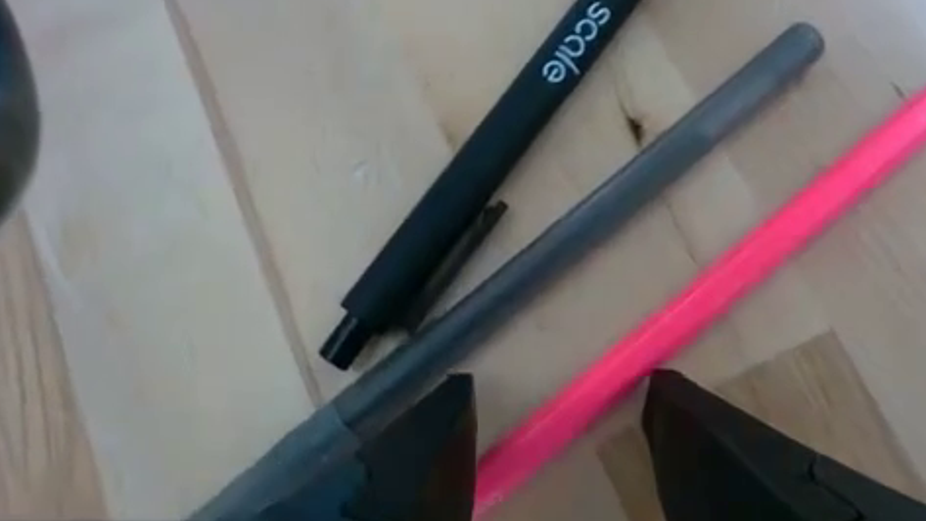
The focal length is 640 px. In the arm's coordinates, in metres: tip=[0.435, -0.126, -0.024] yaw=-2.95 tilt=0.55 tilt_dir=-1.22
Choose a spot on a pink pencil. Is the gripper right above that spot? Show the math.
Pink pencil: at (725, 290)
Spot straight below the gripper: (572, 407)
Gap right in the image ≈ 0.023 m
Gap up in the image ≈ 0.016 m
Image right, in the arm's axes = (cos(yaw), sin(yaw)) = (cos(-2.95), sin(-2.95)) = (-0.982, -0.190)
Image up, in the arm's axes = (-sin(yaw), cos(yaw)) = (0.190, -0.982)
Move = gap right × image right + gap up × image up = 0.023 × (-0.982, -0.190) + 0.016 × (0.190, -0.982) = (-0.020, -0.020) m
Goal = tip + move = (0.435, -0.126) + (-0.020, -0.020) = (0.415, -0.146) m
Length of the move = √((-0.020)² + (-0.020)²) = 0.028 m
Lined up (within 0.02 m)? 0.028 ≥ 0.02, so no
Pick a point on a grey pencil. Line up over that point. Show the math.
Grey pencil: at (607, 222)
Spot straight below the gripper: (572, 407)
Gap right in the image ≈ 0.006 m
Gap up in the image ≈ 0.026 m
Image right, in the arm's axes = (cos(yaw), sin(yaw)) = (cos(-2.95), sin(-2.95)) = (-0.982, -0.190)
Image up, in the arm's axes = (-sin(yaw), cos(yaw)) = (0.190, -0.982)
Move = gap right × image right + gap up × image up = 0.006 × (-0.982, -0.190) + 0.026 × (0.190, -0.982) = (-0.001, -0.027) m
Goal = tip + move = (0.435, -0.126) + (-0.001, -0.027) = (0.434, -0.153) m
Length of the move = √((-0.001)² + (-0.027)²) = 0.027 m
Lined up already (within 0.02 m)? 0.027 ≥ 0.02, so no
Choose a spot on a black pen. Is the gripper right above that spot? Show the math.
Black pen: at (509, 134)
Spot straight below the gripper: (572, 407)
Gap right in the image ≈ -0.008 m
Gap up in the image ≈ 0.039 m
Image right, in the arm's axes = (cos(yaw), sin(yaw)) = (cos(-2.95), sin(-2.95)) = (-0.982, -0.190)
Image up, in the arm's axes = (-sin(yaw), cos(yaw)) = (0.190, -0.982)
Move = gap right × image right + gap up × image up = -0.008 × (-0.982, -0.190) + 0.039 × (0.190, -0.982) = (0.015, -0.037) m
Goal = tip + move = (0.435, -0.126) + (0.015, -0.037) = (0.450, -0.163) m
Length of the move = √(0.015² + (-0.037)²) = 0.040 m
Lined up (within 0.02 m)? 0.040 ≥ 0.02, so no
